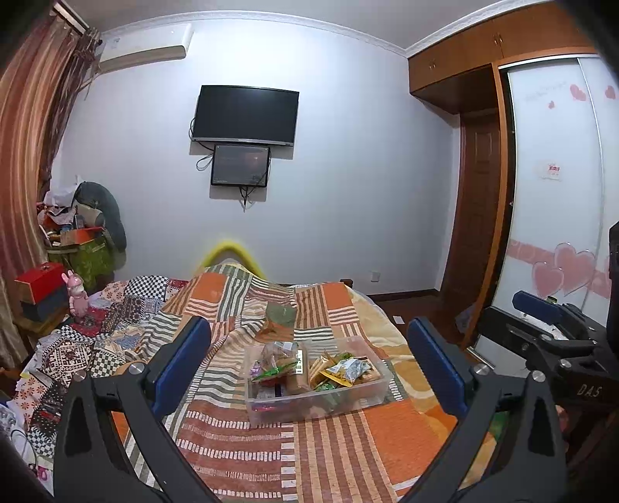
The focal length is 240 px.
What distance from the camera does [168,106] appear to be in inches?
50.18

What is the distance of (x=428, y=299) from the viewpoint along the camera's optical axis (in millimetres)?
2274

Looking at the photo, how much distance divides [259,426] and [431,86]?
92.49 inches

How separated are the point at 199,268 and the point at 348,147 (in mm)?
1473

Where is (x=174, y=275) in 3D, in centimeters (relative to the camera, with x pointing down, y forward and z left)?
(18.9, 159.9, 103.1)

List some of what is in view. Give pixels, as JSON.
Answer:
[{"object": "bed", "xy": [332, 456]}, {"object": "wardrobe", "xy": [557, 193]}]

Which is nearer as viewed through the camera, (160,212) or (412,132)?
(160,212)

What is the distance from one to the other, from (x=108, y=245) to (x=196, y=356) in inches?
72.93

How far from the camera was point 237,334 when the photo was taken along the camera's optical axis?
0.59 metres

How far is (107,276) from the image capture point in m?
1.38

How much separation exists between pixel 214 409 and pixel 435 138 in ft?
8.39

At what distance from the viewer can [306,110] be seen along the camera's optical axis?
1.57 meters

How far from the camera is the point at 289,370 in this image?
362 mm

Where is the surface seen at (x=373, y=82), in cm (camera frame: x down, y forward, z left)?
(-145.2, 163.6, -54.4)

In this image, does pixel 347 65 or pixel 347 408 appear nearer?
pixel 347 408

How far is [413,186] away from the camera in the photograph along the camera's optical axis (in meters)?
1.99

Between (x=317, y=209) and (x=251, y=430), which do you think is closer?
(x=251, y=430)

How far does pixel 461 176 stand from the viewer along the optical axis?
1988mm
